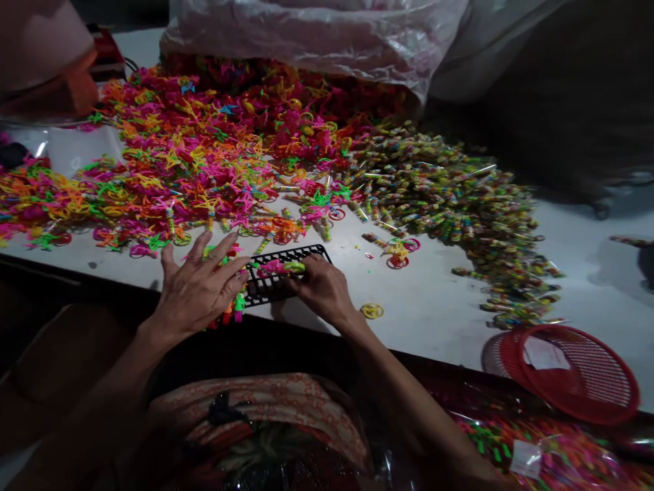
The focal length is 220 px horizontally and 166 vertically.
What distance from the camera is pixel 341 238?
1.400 feet

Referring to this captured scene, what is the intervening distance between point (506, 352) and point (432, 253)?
208 mm

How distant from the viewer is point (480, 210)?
1.603 ft

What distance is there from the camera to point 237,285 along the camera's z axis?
227mm

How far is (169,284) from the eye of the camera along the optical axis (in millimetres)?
203

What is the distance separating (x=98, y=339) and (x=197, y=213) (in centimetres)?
41.7

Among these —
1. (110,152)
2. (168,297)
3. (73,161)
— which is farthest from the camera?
(110,152)

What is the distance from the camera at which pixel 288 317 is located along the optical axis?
334mm

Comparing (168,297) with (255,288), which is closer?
(168,297)

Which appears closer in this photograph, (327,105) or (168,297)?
(168,297)

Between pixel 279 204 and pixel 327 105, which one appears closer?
pixel 279 204

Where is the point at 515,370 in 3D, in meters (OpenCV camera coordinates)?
(0.241, 0.226, 0.381)

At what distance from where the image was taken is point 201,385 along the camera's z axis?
286 millimetres

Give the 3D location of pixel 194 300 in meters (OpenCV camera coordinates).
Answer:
(-0.133, 0.075, 0.193)

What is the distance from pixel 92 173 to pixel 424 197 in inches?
25.44

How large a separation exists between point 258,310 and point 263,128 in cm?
51.1

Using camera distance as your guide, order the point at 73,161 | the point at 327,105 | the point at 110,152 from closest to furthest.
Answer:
the point at 73,161
the point at 110,152
the point at 327,105

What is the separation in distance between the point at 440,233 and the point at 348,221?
166 mm

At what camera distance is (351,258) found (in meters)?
0.418

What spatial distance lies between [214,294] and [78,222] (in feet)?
1.225

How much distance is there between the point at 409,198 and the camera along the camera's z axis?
479 mm

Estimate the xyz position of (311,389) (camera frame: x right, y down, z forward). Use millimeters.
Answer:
(-25, 285, 329)

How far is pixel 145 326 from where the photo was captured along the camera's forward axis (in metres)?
0.179
